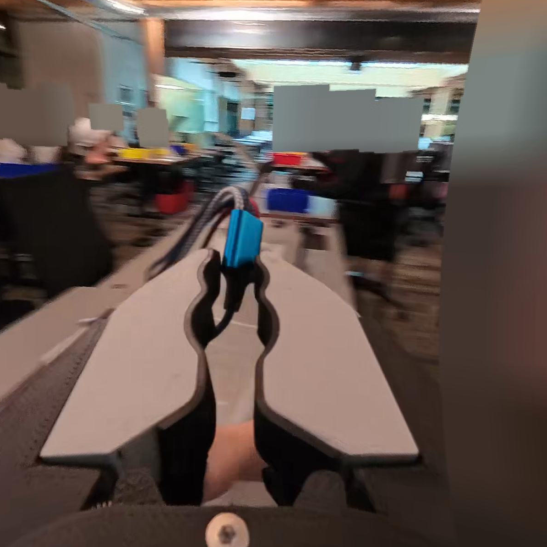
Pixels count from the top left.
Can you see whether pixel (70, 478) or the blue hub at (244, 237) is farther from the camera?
the blue hub at (244, 237)
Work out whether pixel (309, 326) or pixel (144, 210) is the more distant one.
pixel (144, 210)
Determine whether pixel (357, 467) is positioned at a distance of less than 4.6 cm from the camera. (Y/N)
N
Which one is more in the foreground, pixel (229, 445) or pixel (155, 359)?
pixel (155, 359)
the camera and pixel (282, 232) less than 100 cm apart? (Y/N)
N
